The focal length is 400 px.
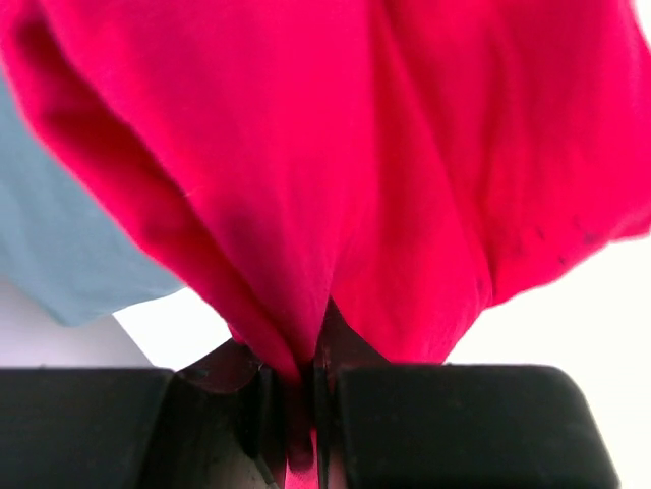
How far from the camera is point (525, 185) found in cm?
17.7

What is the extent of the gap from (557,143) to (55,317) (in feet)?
1.37

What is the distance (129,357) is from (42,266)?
0.621ft

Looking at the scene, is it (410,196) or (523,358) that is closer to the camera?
(410,196)

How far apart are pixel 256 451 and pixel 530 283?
0.18 m

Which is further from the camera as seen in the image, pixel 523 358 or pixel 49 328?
pixel 49 328

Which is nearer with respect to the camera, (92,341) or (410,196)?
(410,196)

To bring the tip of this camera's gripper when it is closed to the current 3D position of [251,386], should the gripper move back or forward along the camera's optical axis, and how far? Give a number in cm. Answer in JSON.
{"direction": "back", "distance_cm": 8.5}

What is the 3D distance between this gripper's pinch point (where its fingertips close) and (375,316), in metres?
0.04

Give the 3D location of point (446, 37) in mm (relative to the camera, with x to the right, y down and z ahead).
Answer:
(47, -80, 147)

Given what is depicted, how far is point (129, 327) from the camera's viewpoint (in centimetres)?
39.9

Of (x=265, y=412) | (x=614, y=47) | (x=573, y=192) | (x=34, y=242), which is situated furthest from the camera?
(x=34, y=242)

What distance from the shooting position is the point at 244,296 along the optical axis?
3.61 inches

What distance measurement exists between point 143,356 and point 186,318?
0.375 feet

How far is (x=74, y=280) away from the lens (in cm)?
27.4

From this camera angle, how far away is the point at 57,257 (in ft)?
0.90

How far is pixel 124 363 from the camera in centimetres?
45.7

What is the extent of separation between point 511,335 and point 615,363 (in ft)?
0.20

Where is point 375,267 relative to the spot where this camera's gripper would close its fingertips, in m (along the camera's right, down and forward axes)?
(0.029, -0.010, 0.019)

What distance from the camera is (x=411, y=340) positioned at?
0.18 meters

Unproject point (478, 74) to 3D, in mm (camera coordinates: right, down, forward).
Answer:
(62, -70, 156)

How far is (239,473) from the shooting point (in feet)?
0.21

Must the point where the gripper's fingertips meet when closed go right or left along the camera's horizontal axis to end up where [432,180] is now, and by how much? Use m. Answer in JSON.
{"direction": "right", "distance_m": 0.053}

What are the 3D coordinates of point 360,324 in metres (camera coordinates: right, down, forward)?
(0.017, 0.031, 0.170)

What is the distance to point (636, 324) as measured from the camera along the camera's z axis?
0.22 m

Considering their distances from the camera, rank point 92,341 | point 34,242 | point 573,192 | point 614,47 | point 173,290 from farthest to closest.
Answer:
point 92,341, point 34,242, point 173,290, point 573,192, point 614,47

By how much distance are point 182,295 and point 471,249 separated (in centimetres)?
24.9
